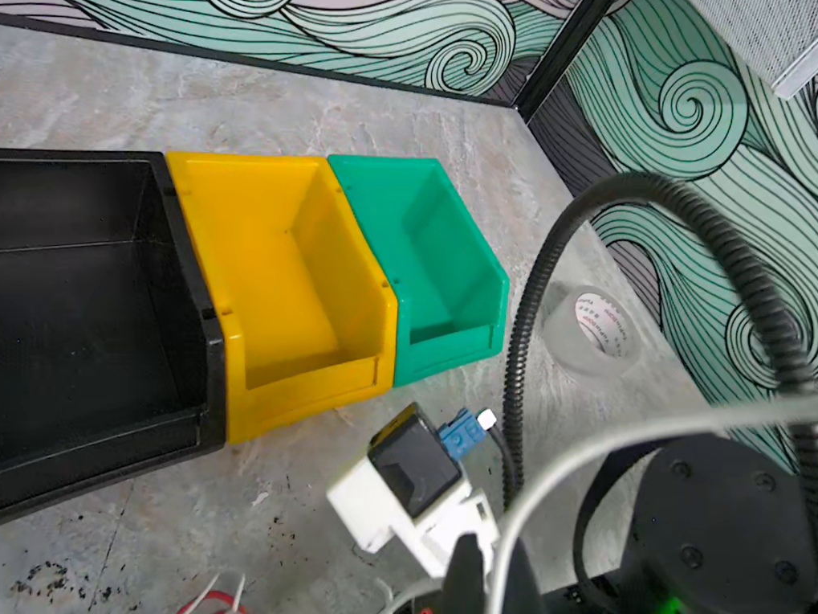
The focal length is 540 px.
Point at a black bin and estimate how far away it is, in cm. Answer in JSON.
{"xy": [67, 309], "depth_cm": 34.9}
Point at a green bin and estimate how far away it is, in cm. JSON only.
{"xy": [430, 249], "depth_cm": 53.7}
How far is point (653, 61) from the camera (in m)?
0.78
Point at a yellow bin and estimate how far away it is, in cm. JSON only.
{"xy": [302, 292], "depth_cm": 45.0}
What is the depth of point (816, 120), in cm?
63.6
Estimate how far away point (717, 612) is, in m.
0.16
